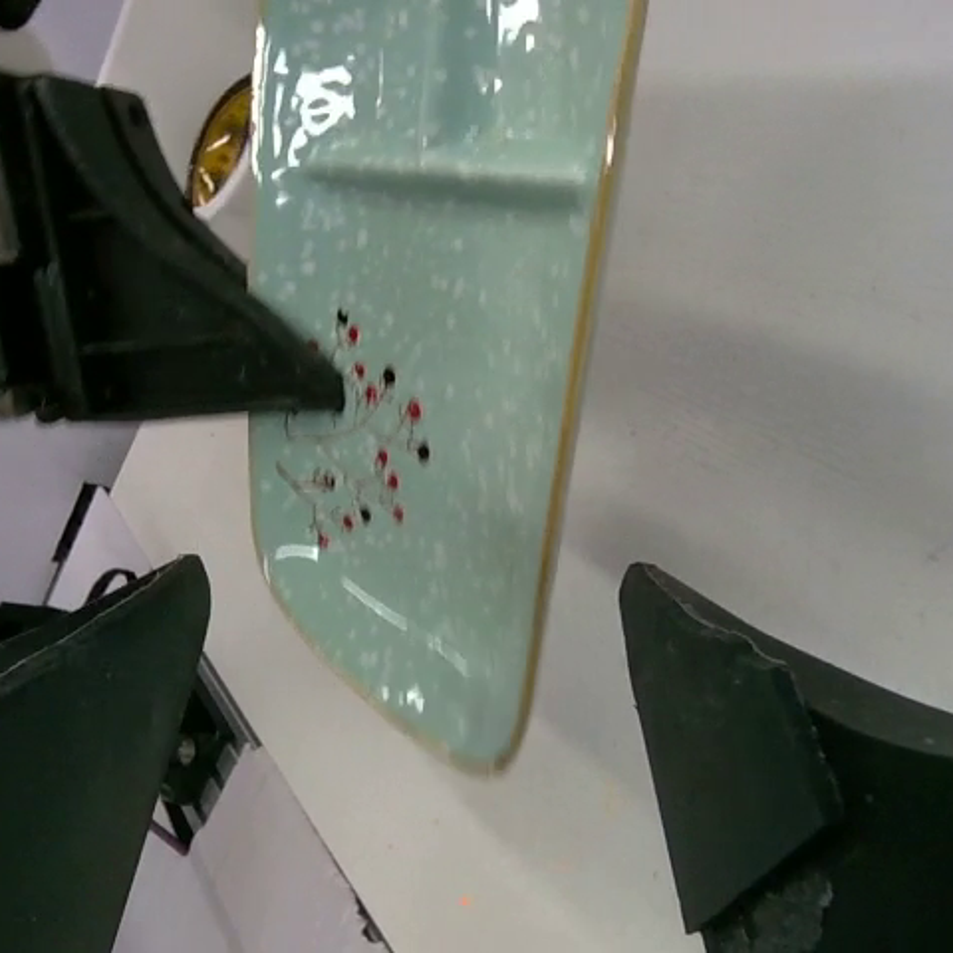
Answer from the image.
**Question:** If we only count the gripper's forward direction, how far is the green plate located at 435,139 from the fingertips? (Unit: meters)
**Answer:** 0.114 m

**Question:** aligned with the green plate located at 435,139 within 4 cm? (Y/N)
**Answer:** Y

